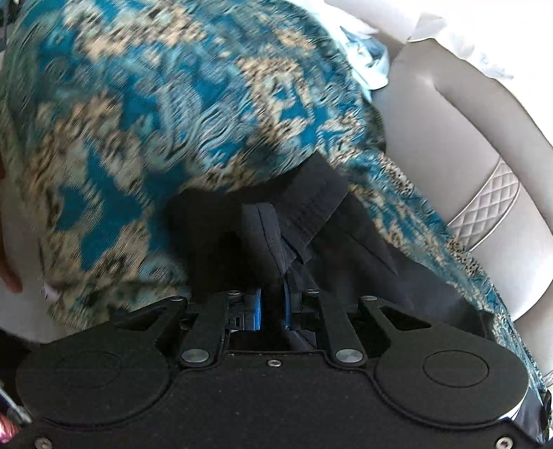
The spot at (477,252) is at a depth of 44.4 cm.
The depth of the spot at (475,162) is 42.0 cm.
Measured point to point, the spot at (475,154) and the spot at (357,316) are 54.2 cm apart.
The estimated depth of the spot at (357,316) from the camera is 8.8 cm.
